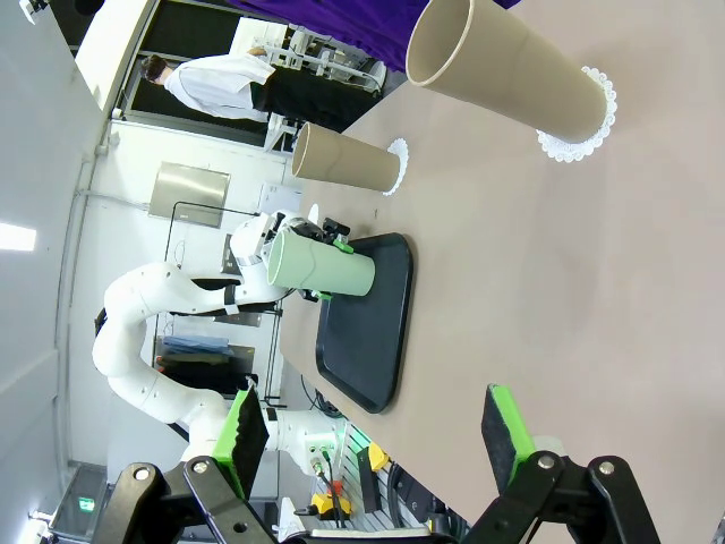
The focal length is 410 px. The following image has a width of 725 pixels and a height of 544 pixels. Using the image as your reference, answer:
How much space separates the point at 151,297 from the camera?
80.2cm

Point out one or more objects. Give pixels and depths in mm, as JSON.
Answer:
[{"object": "bare table", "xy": [544, 295], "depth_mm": 338}]

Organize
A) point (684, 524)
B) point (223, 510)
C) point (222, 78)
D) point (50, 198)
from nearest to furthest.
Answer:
point (223, 510) → point (684, 524) → point (222, 78) → point (50, 198)

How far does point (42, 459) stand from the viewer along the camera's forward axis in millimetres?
2796

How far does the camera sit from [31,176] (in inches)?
91.23

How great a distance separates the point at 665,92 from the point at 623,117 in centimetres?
4.5

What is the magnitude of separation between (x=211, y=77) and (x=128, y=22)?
277.4 cm

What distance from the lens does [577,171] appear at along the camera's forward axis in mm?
316

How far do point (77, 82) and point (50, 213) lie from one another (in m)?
1.201

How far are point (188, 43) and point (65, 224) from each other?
2486 mm

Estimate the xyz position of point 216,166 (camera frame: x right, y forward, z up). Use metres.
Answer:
(-1.698, 4.243, 1.294)

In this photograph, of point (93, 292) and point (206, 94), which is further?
point (93, 292)

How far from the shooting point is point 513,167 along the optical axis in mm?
393

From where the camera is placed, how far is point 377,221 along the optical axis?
26.91 inches

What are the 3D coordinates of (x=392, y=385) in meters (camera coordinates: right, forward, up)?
(0.031, 0.538, -0.139)

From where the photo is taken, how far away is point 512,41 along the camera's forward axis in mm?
228

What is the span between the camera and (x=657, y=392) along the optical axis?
0.733ft

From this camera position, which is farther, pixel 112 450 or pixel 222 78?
pixel 112 450
